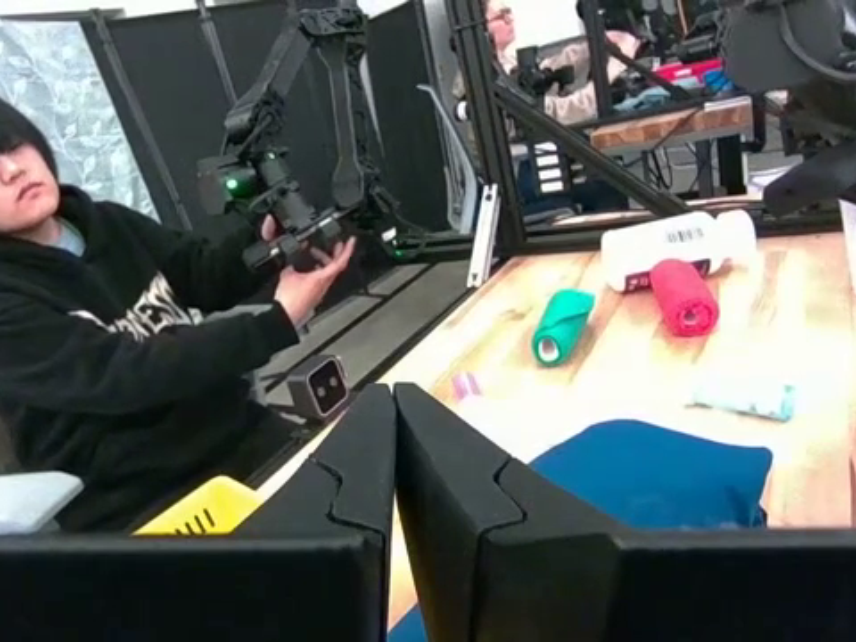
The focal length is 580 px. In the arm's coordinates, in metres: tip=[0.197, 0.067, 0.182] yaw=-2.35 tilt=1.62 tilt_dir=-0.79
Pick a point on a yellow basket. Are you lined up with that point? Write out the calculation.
Yellow basket: pixel (209, 514)
Going straight down, the gripper lands: below the image
Gap right in the image ≈ -0.147 m
Gap up in the image ≈ 0.216 m
Image right, in the arm's axes = (cos(yaw), sin(yaw)) = (cos(-2.35), sin(-2.35)) = (-0.703, -0.711)
Image up, in the arm's axes = (-sin(yaw), cos(yaw)) = (0.711, -0.703)
Move = gap right × image right + gap up × image up = -0.147 × (-0.703, -0.711) + 0.216 × (0.711, -0.703) = (0.257, -0.047) m
Target = tip + move = (0.197, 0.067) + (0.257, -0.047) = (0.454, 0.020) m
Distance to move = √(0.257² + (-0.047)²) = 0.261 m
Lined up (within 0.02 m)? 0.261 ≥ 0.02, so no
